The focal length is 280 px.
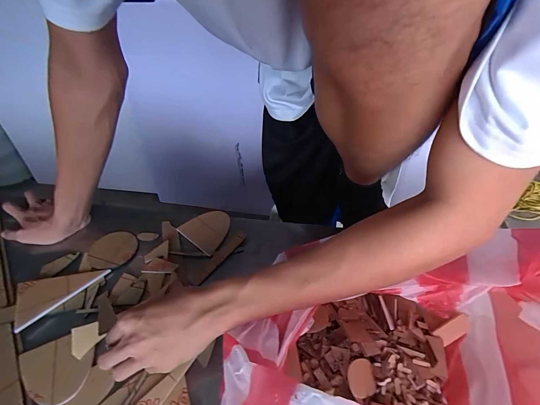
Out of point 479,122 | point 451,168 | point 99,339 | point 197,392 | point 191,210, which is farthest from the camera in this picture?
point 191,210

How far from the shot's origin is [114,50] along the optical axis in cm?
32.8

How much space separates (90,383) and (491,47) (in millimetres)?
459

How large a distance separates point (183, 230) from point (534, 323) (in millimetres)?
449

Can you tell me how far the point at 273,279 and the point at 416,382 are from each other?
183 millimetres

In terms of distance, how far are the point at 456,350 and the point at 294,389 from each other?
0.760 feet

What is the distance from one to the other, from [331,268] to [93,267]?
1.192 ft

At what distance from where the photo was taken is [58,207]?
0.423m

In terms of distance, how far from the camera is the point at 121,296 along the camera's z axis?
38.9 cm

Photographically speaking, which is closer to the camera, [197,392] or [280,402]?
[280,402]

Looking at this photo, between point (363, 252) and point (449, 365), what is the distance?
17.7cm

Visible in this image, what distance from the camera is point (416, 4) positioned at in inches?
4.45

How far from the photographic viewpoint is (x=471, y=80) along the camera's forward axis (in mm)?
165

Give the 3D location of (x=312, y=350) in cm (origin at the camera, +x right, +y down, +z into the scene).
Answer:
(4.5, 15.8, 30.2)

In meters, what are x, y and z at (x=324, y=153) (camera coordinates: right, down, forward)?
(0.099, -0.090, 0.519)

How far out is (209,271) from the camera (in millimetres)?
412

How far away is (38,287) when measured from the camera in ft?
1.306

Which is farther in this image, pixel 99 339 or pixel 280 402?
pixel 99 339

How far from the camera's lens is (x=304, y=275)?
262mm

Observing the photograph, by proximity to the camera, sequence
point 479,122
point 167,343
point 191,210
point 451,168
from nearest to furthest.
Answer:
point 479,122
point 451,168
point 167,343
point 191,210

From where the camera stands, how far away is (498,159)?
18.4cm

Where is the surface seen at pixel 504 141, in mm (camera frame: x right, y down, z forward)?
(143, -37, 173)

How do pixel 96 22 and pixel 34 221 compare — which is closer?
pixel 96 22
